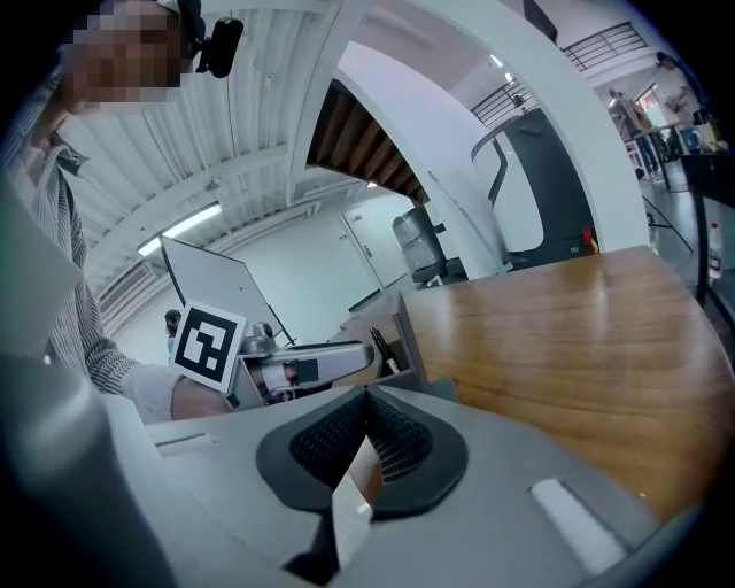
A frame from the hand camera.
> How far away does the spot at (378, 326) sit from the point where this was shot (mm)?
620 mm
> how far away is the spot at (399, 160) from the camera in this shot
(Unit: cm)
211.5 cm
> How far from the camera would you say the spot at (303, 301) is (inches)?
128.6 in
